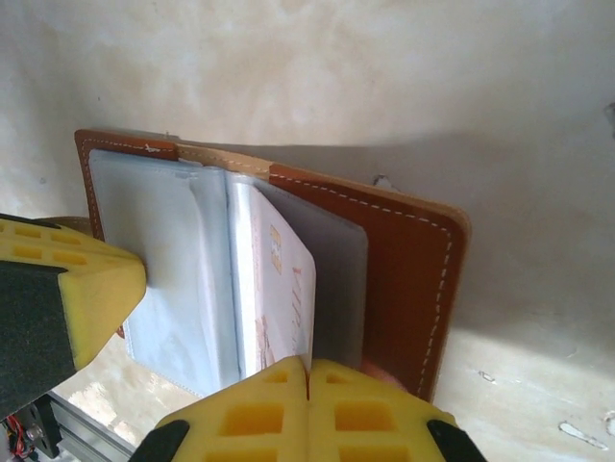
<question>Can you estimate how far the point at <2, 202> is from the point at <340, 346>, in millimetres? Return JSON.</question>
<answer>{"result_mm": 225}</answer>
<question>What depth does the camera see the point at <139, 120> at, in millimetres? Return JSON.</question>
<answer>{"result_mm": 139}</answer>
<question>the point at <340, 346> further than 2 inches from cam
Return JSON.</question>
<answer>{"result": true}</answer>
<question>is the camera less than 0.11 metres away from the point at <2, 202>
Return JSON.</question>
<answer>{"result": false}</answer>
